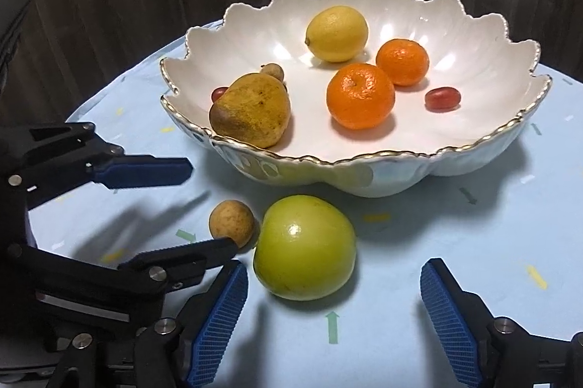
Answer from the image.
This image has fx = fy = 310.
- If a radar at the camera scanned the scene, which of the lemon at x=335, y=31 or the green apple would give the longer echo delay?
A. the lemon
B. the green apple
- A.
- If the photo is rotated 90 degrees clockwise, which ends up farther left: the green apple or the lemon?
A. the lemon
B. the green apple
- B.
